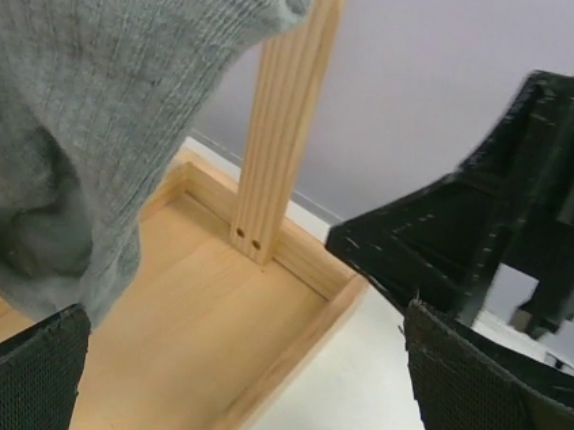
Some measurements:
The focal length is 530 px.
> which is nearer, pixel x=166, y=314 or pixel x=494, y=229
Comparing pixel x=166, y=314 with pixel x=494, y=229, the nearer to the camera is pixel x=494, y=229.
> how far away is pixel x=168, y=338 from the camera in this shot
The picture puts pixel x=168, y=338 at a depth of 0.457 m.
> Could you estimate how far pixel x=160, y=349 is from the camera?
The distance from the camera to pixel x=160, y=349 is 0.450 m.
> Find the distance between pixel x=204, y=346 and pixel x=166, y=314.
Going straight from pixel x=204, y=346 to pixel x=166, y=314 covers 0.047 m.
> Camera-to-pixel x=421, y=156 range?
Seen from the camera, pixel x=421, y=156 lies at a depth of 0.557 m.
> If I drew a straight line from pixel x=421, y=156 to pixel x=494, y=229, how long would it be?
distance from pixel x=421, y=156 to pixel x=494, y=229 is roughly 0.385 m
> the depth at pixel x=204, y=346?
The range from the camera to pixel x=204, y=346 is 0.459 m.
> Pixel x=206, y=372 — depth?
The camera sees pixel x=206, y=372 at a depth of 0.443 m.
